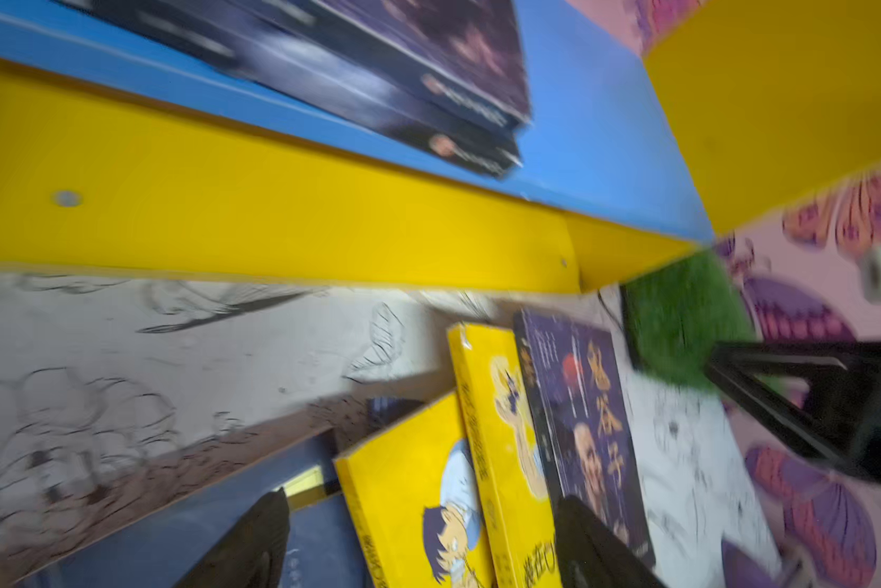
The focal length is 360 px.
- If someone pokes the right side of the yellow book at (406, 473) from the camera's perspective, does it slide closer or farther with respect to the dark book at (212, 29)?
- Closer.
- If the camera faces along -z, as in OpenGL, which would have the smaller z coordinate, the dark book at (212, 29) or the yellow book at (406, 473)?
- The yellow book.
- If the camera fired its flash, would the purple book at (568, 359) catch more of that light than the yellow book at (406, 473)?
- No.
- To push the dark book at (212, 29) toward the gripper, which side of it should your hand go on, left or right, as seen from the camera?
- Left.
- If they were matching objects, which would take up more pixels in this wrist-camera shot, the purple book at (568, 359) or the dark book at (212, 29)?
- The dark book.
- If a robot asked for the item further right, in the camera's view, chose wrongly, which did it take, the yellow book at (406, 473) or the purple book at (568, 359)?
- The yellow book.
